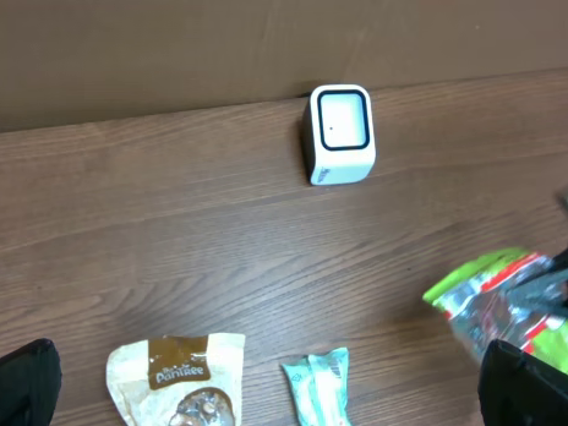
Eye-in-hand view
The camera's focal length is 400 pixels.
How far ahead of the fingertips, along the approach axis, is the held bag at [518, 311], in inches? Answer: 9.2 inches.
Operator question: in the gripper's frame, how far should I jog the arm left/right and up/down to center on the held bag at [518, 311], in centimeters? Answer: Right by 24.4 centimeters and down by 17.3 centimeters.
